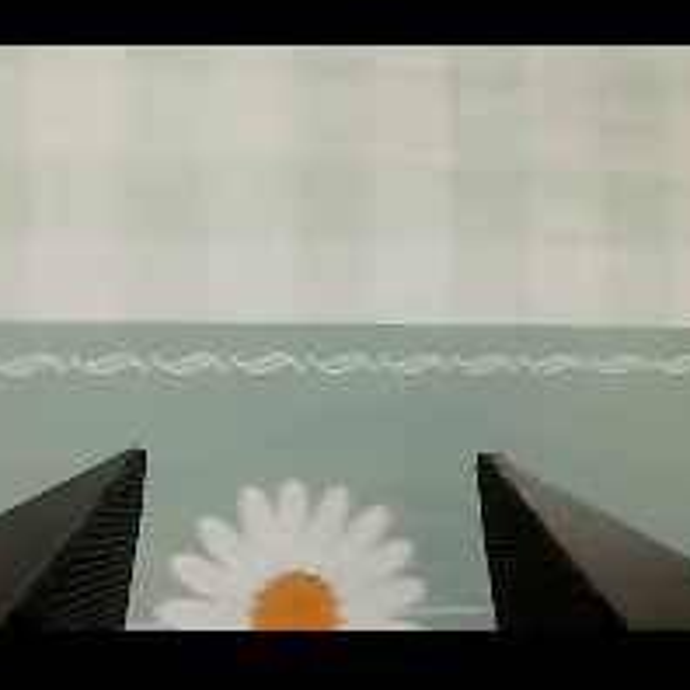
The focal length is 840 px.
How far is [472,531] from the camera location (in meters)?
0.388

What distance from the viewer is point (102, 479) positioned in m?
0.105

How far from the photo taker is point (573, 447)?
1.334ft

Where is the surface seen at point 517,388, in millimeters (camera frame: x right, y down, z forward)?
(83, 21, 405)

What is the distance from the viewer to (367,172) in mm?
403

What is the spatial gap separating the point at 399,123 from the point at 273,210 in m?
0.078

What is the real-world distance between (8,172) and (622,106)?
304 millimetres

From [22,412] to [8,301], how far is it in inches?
1.92

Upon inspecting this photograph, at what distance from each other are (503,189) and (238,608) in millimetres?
235

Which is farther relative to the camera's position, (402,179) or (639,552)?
(402,179)

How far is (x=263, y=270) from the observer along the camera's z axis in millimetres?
385

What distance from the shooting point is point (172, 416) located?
365 mm

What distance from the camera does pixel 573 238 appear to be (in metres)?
0.422

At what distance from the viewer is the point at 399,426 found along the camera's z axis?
1.272ft

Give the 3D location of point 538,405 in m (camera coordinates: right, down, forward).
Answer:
(0.093, 0.029, 0.406)

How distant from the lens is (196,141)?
0.387 metres

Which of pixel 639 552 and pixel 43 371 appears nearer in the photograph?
pixel 639 552

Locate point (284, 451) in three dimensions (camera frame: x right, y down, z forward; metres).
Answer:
(-0.027, 0.048, 0.373)

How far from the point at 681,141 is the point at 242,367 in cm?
25.9

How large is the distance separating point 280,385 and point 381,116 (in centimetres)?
14.1

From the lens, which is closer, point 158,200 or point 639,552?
point 639,552
